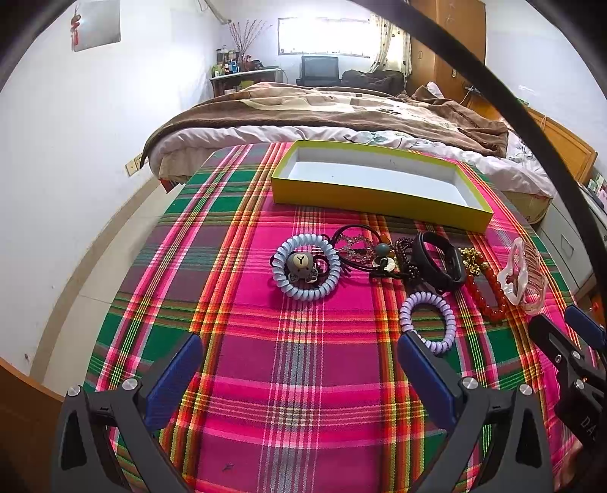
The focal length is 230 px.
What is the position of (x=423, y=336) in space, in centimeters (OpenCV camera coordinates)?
(9.2, 5.4, 15.4)

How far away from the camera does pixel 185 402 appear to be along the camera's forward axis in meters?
0.122

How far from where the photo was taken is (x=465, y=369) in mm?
131

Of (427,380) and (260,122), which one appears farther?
(260,122)

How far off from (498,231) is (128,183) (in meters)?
1.695

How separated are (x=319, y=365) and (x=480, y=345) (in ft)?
0.446

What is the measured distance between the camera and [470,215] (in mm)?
218

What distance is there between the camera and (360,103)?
42.13 inches

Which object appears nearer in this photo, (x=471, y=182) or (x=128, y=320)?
(x=128, y=320)

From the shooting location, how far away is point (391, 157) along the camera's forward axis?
1.081ft

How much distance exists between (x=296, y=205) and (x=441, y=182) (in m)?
0.249

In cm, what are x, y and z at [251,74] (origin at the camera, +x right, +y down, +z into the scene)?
(-53.8, -207.8, 187.2)

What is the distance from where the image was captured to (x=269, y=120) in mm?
672

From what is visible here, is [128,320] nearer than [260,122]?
Yes

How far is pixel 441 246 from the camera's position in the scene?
20.7 centimetres

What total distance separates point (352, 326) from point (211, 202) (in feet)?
0.751

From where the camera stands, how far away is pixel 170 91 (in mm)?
1261

